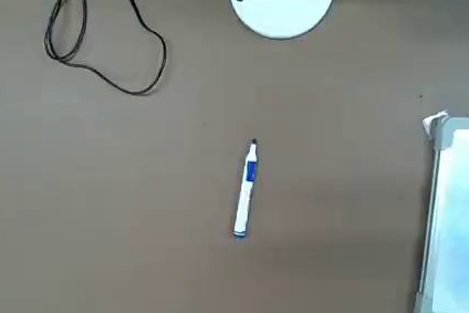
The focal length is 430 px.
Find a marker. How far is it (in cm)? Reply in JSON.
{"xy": [252, 157], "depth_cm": 59.3}
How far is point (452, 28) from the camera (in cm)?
57.6
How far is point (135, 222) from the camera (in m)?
0.608
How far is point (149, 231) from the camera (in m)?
0.609
